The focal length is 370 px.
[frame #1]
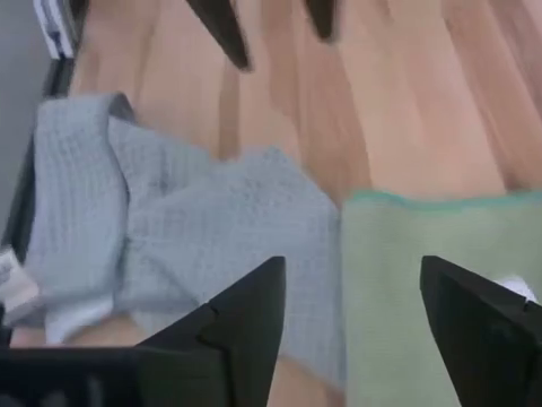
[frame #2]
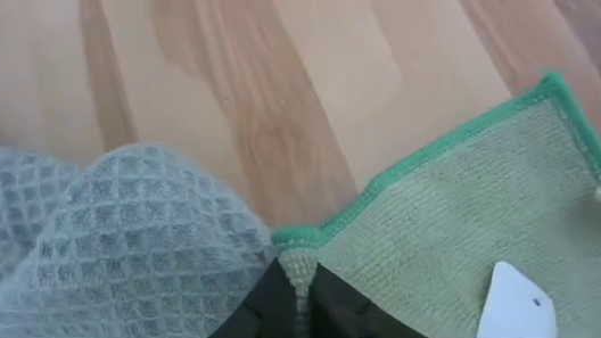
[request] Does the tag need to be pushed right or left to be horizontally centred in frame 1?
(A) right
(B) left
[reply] (A) right
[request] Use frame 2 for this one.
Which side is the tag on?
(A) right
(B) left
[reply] (A) right
